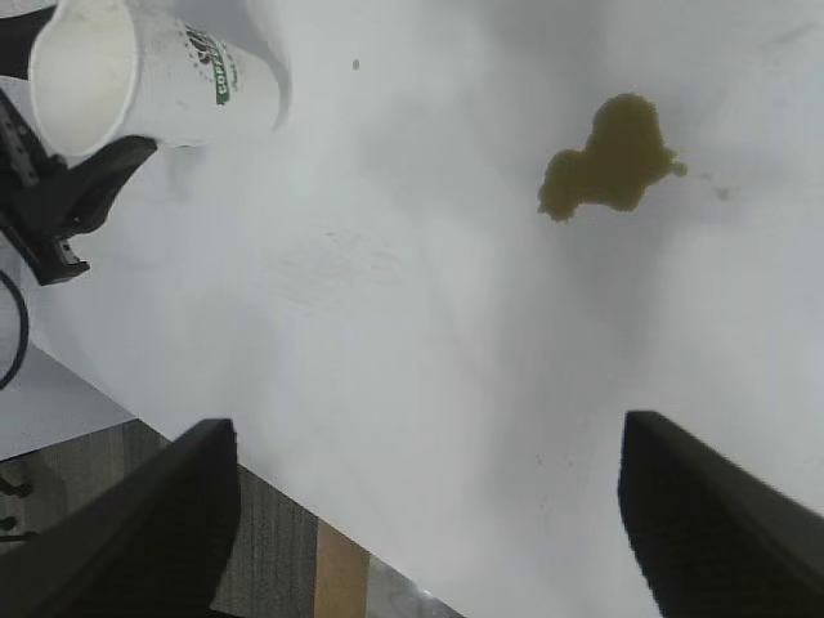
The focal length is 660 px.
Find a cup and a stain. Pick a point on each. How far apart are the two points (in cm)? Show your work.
Cup: pixel (143, 84), depth ≈ 31.4 cm
Stain: pixel (608, 157), depth ≈ 30.7 cm
Offset across the image ≈ 22.0 cm
Depth offset = 31.4 − 30.7 = 0.7 cm
Distance = √(offset across the image² + depth offset²) = √(22.0² + 0.7²) = 22.0 cm
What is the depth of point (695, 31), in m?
0.277
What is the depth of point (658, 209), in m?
0.298
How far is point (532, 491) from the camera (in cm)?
36.1
